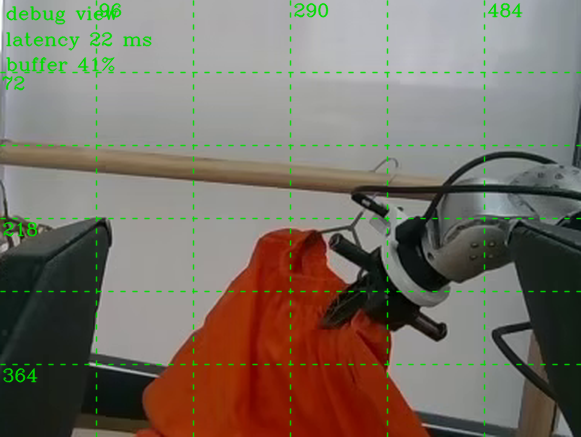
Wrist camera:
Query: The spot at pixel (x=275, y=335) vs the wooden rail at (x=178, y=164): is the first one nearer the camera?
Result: Yes
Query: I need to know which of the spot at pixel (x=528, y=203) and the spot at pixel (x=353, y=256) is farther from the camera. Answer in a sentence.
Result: In this photo, of the spot at pixel (x=528, y=203) and the spot at pixel (x=353, y=256), the more distant one is the spot at pixel (x=353, y=256).
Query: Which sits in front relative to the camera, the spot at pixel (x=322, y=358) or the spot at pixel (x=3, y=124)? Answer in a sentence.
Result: For the spot at pixel (x=322, y=358) versus the spot at pixel (x=3, y=124), closer to the camera is the spot at pixel (x=322, y=358).
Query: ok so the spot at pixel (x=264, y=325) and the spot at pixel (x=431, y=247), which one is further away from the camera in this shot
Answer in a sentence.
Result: In this photo, of the spot at pixel (x=264, y=325) and the spot at pixel (x=431, y=247), the more distant one is the spot at pixel (x=264, y=325).
